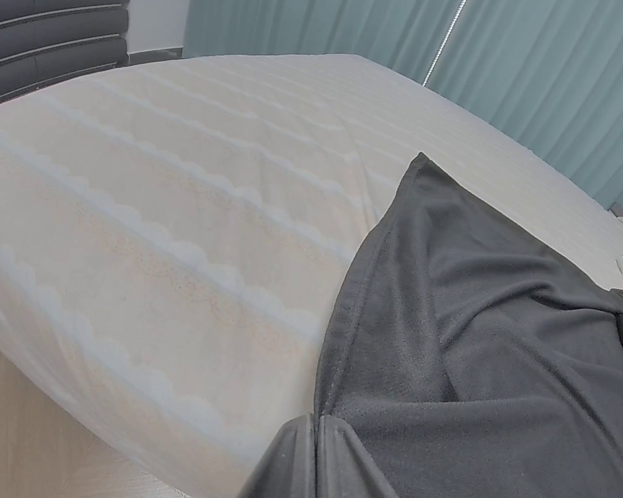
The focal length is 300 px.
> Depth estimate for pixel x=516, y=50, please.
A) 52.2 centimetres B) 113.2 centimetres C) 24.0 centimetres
B)
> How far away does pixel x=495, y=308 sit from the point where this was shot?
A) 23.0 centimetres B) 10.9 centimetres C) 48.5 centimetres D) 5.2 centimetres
A)
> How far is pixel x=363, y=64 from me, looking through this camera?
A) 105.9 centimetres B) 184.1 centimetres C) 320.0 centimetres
A)
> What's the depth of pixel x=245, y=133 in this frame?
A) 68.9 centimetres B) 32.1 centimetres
B)
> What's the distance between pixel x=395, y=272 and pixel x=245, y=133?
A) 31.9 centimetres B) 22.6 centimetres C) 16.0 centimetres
B)
